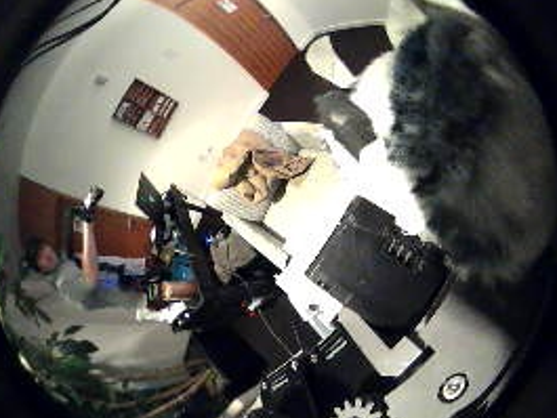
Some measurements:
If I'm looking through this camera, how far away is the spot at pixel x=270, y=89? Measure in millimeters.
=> 2395 millimeters
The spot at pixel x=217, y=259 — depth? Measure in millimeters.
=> 1304 millimeters
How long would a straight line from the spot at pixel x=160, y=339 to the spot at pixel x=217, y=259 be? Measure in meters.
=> 1.446 meters
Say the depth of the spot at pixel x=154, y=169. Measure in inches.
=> 66.4 inches
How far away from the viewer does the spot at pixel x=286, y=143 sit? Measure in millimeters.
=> 992 millimeters
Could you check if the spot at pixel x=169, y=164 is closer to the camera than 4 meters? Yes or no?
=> yes
